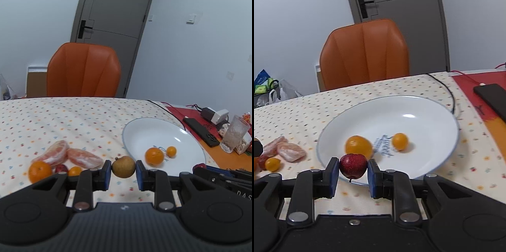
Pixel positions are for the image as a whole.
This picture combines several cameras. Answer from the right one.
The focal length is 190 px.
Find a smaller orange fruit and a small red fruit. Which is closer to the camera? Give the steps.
Smaller orange fruit: pixel (400, 141), depth ≈ 26.2 cm
Small red fruit: pixel (353, 164), depth ≈ 12.4 cm
Compare the depths: 12.4 < 26.2
Closer to the camera: small red fruit
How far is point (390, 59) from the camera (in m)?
0.914
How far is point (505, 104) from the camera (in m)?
0.284
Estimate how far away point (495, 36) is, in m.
0.788
